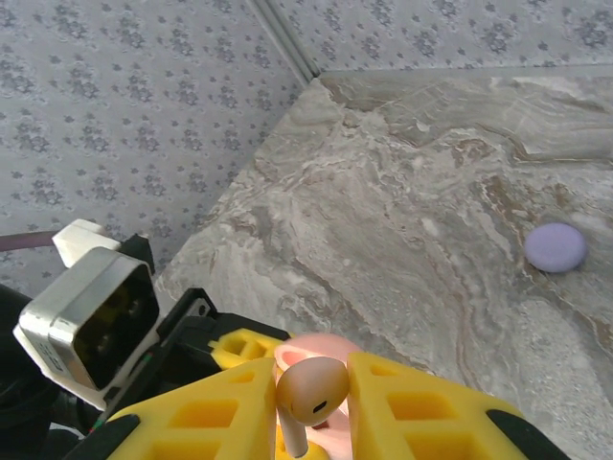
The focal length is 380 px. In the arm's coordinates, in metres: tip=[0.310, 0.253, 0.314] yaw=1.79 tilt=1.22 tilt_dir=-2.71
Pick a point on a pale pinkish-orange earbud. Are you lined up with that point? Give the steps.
Pale pinkish-orange earbud: pixel (311, 388)
Spot straight below the gripper: (312, 372)
Gap right in the image ≈ 0.003 m
Gap up in the image ≈ -0.006 m
Image right, in the arm's axes = (cos(yaw), sin(yaw)) = (cos(1.79), sin(1.79)) = (-0.217, 0.976)
Image up, in the arm's axes = (-sin(yaw), cos(yaw)) = (-0.976, -0.217)
Move = gap right * image right + gap up * image up = 0.003 * (-0.217, 0.976) + (-0.006) * (-0.976, -0.217) = (0.005, 0.004) m
Target = tip + move = (0.310, 0.253) + (0.005, 0.004) = (0.315, 0.257) m
Length of the move = sqrt(0.005^2 + 0.004^2) = 0.006 m
Lined up (within 0.02 m)? 0.006 < 0.02, so yes
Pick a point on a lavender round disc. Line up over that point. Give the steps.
Lavender round disc: pixel (556, 245)
Spot straight below the gripper: (312, 372)
Gap right in the image ≈ 0.109 m
Gap up in the image ≈ 0.182 m
Image right, in the arm's axes = (cos(yaw), sin(yaw)) = (cos(1.79), sin(1.79)) = (-0.217, 0.976)
Image up, in the arm's axes = (-sin(yaw), cos(yaw)) = (-0.976, -0.217)
Move = gap right * image right + gap up * image up = 0.109 * (-0.217, 0.976) + 0.182 * (-0.976, -0.217) = (-0.201, 0.067) m
Target = tip + move = (0.310, 0.253) + (-0.201, 0.067) = (0.109, 0.320) m
Length of the move = sqrt((-0.201)^2 + 0.067^2) = 0.212 m
Lined up before moving (within 0.02 m)? 0.212 >= 0.02, so no
